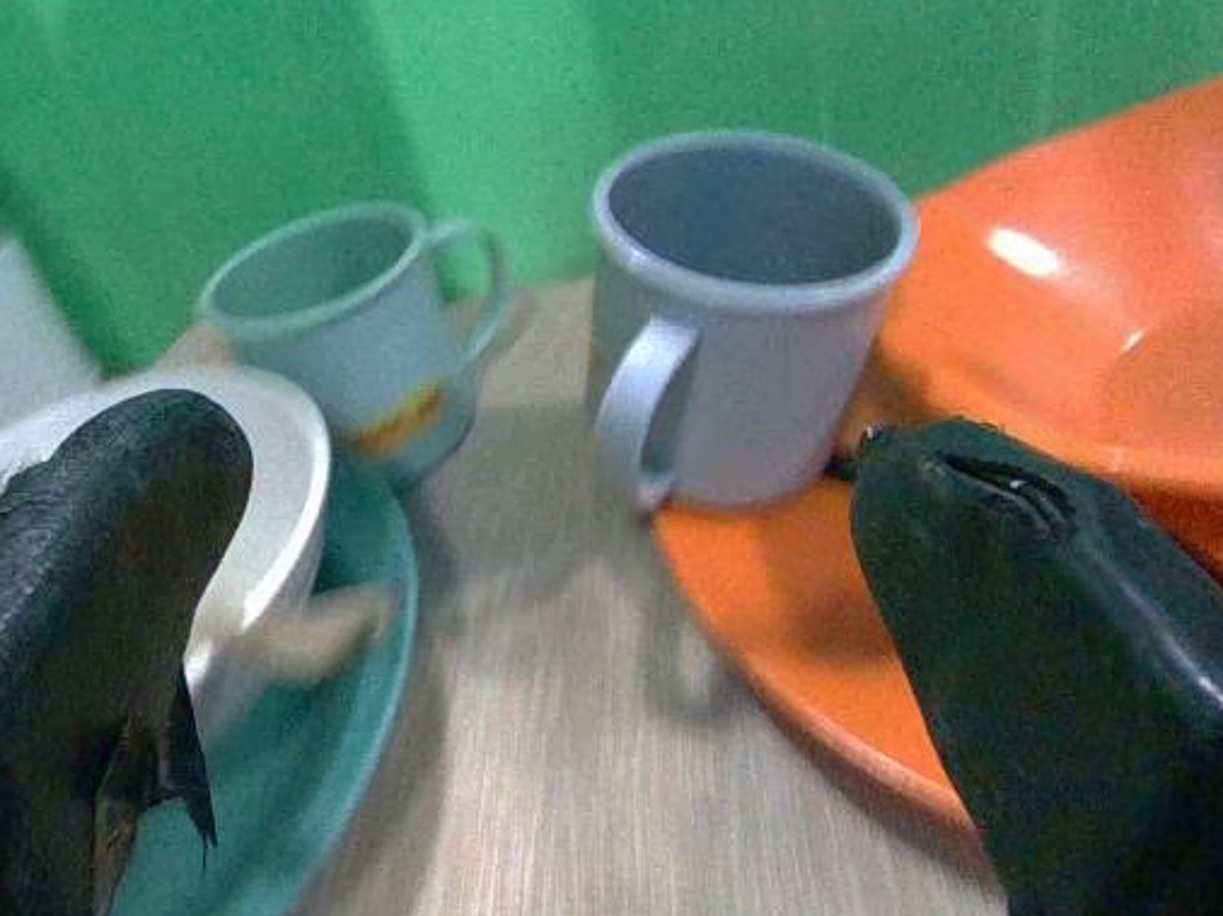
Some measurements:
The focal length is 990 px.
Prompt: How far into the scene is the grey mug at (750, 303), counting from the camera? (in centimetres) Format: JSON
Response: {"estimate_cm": 22.4}

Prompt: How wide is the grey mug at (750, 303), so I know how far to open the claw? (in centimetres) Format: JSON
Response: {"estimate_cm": 7.1}

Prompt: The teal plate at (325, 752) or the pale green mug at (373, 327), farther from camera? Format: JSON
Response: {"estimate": "pale green mug"}

